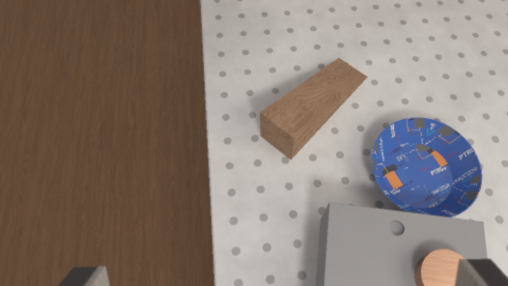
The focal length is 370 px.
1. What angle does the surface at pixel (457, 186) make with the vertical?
37 degrees
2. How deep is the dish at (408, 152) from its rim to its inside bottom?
2.7 centimetres
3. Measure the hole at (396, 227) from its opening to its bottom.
0.5 centimetres
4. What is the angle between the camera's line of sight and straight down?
27 degrees
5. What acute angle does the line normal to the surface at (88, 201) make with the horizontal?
90 degrees
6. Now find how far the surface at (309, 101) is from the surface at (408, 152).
13.6 centimetres
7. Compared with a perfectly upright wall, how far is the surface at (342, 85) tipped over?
71 degrees
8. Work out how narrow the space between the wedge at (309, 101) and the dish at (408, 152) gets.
6.4 centimetres
